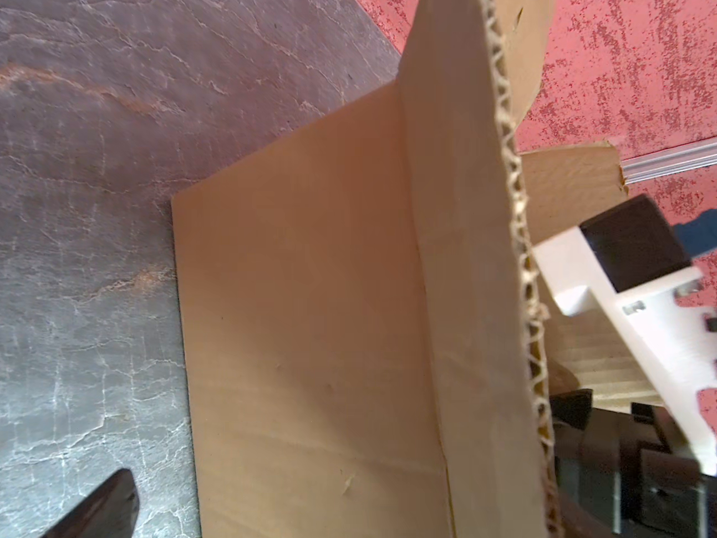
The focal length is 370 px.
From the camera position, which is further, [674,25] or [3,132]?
[674,25]

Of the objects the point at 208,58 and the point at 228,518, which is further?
the point at 208,58

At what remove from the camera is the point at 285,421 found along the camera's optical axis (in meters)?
0.15

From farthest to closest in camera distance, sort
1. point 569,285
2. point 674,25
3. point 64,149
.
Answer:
point 674,25 > point 64,149 > point 569,285

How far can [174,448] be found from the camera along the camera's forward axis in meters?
0.21

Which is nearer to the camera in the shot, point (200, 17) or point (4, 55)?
point (4, 55)

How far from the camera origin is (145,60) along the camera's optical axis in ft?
0.74

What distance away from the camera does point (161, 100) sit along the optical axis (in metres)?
0.23

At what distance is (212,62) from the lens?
0.27 m

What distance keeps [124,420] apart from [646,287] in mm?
249

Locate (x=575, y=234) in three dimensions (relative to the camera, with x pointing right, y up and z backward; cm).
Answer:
(8.8, 1.3, -16.3)

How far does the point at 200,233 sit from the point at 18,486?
0.453ft

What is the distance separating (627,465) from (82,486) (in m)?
0.23

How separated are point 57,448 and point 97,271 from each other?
8.4 cm

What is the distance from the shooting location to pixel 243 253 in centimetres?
17.6

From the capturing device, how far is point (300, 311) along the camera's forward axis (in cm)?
14.8

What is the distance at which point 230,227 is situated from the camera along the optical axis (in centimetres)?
18.6

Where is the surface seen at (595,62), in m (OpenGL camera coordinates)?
(0.316, 0.260, -0.542)

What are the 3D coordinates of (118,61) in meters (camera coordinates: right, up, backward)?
(-0.144, 0.116, -0.212)

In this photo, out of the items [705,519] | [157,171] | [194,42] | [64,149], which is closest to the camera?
[705,519]

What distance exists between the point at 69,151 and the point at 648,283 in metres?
0.27

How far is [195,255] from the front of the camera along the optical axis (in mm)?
210

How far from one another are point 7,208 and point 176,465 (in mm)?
156
